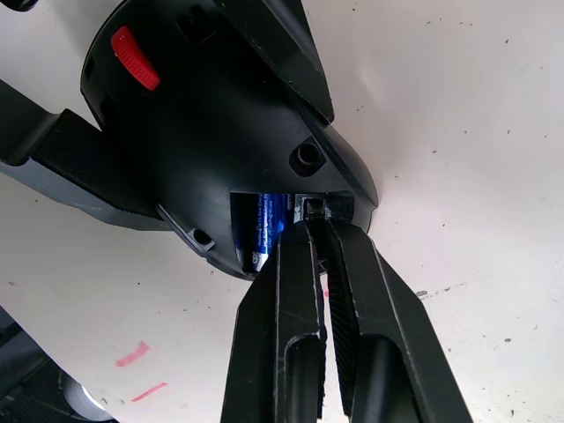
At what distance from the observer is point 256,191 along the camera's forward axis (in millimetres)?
92

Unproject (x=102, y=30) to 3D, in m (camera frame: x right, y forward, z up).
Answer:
(-0.048, 0.093, 0.050)

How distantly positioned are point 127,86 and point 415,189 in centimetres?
9.6

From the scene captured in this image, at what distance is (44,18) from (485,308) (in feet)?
0.624

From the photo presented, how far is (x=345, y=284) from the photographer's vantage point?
0.068 meters

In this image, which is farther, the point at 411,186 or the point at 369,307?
the point at 411,186

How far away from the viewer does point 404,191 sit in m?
0.118

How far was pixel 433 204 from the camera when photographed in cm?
11.8

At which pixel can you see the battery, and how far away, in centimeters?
[262, 222], 10.8 centimeters

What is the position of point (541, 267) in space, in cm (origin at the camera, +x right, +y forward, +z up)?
(9.6, 12.1, -2.1)

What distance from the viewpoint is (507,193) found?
113 millimetres

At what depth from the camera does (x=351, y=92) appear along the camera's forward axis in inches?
4.25

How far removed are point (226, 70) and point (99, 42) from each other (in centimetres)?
3.9

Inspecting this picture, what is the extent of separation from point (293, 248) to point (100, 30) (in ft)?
0.263

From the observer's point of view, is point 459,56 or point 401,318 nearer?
point 401,318

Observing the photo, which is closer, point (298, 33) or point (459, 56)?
point (298, 33)

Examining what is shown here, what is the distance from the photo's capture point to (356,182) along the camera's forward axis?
0.094 m

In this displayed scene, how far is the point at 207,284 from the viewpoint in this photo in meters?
0.141
